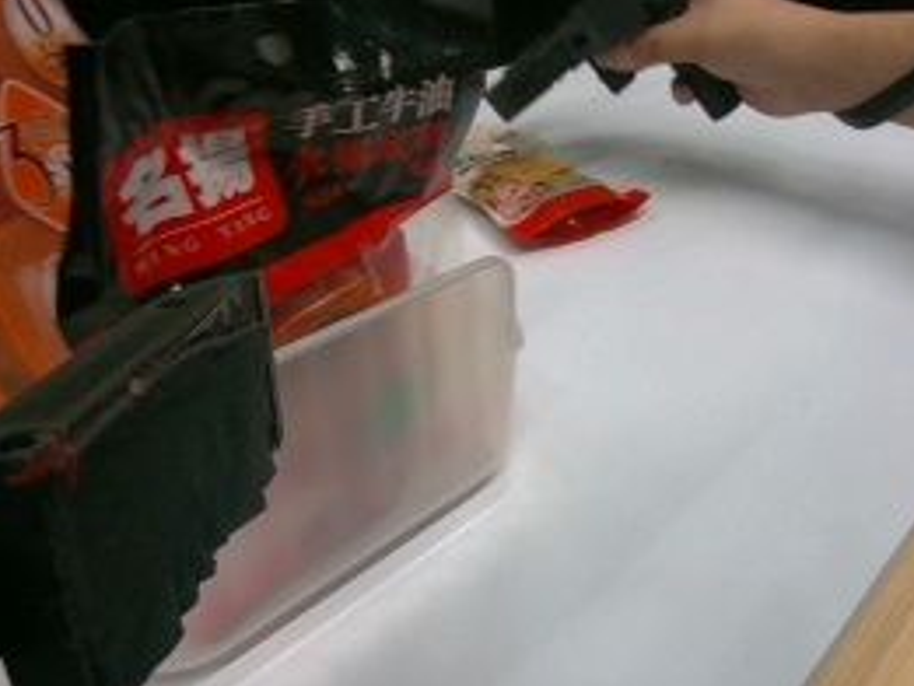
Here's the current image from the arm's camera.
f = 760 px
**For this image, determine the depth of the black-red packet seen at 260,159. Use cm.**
It's 17.3 cm away.

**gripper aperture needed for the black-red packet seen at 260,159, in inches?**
My estimate is 2.6 in.

